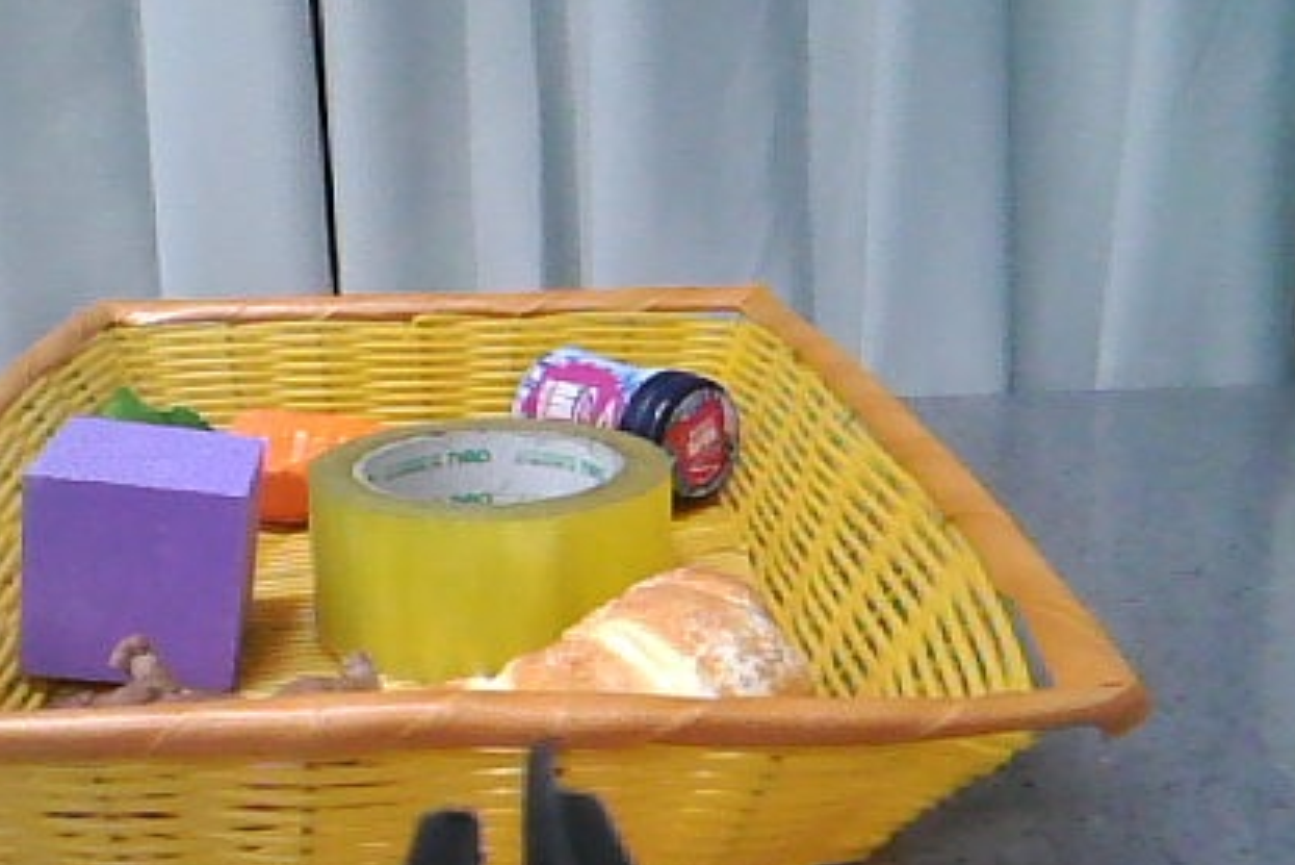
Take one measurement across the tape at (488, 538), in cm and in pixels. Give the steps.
True size ~ 10.3 cm
Edge pixels: (315, 561), (672, 534)
Size in pixels = sqrt((672 - 315)**2 + (561 - 534)**2) = 358 px
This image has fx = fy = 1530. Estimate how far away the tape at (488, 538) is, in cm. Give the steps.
Distance = focal length * true size / size in pixels = 1530 * 10.3 / 358 = 44.0 cm
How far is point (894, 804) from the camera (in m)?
0.297
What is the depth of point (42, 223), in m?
0.764
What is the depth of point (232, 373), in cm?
62.1
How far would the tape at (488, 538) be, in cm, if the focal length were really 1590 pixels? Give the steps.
Distance = focal length * true size / size in pixels = 1590 * 10.3 / 358 = 45.7 cm
